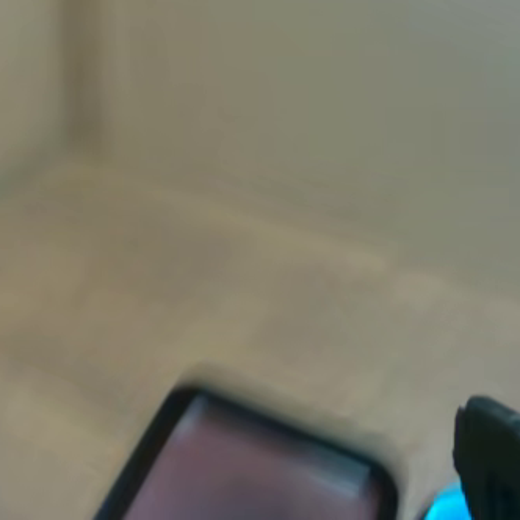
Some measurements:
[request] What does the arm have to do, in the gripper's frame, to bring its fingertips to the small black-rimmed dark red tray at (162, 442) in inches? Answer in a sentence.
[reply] The three-part move needed to put the fingertips on the small black-rimmed dark red tray at (162, 442) is 1.6 inches left, 10.2 inches down and 9.0 inches forward.
